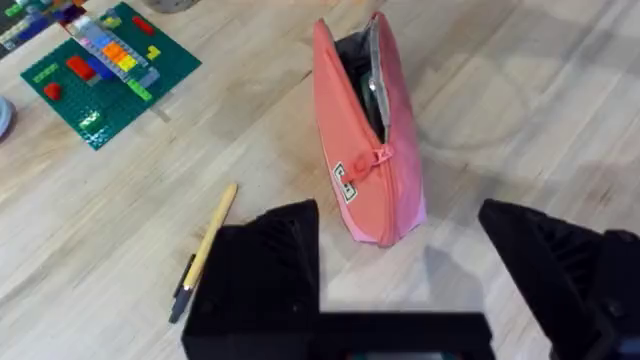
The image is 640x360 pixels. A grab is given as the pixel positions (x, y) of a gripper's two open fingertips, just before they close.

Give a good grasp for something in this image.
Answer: [[77, 137], [112, 110]]

